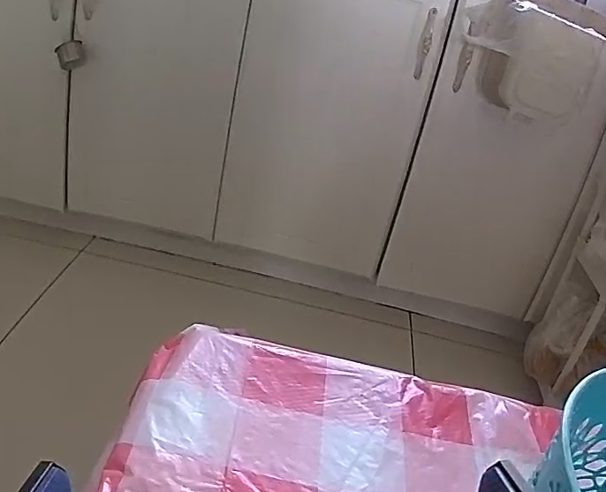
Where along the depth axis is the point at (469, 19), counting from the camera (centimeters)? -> 94.0 centimeters
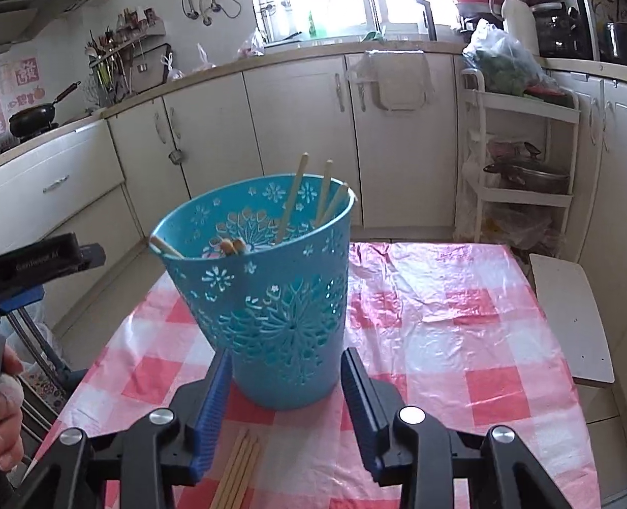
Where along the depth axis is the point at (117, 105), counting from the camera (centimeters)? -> 113.1 centimeters
